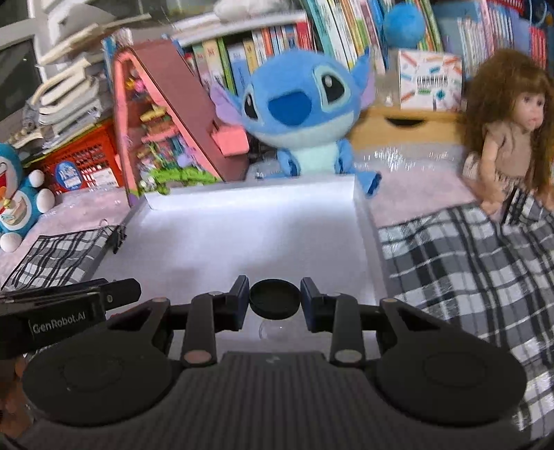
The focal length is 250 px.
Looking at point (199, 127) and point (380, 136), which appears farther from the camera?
point (380, 136)

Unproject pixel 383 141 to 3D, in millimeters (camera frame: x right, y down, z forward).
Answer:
(173, -125, 369)

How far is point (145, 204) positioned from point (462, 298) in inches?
15.84

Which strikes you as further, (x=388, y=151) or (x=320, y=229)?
(x=388, y=151)

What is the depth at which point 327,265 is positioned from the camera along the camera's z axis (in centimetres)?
24.1

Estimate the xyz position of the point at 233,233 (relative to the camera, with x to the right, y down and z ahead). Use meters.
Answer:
(-0.046, 0.014, 0.293)

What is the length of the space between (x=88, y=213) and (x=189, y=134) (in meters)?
0.284

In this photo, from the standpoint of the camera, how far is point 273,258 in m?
0.257

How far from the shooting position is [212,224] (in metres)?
0.308

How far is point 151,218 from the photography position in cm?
33.5

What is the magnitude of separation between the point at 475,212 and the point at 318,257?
20.6 cm

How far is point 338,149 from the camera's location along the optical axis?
305mm

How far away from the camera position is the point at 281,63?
0.253 metres

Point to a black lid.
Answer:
[275,302]

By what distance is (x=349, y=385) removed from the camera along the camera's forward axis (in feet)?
0.149

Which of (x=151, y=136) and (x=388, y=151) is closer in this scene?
(x=151, y=136)

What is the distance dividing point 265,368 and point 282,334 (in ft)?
0.498

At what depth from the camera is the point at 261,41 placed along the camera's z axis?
33.6 cm
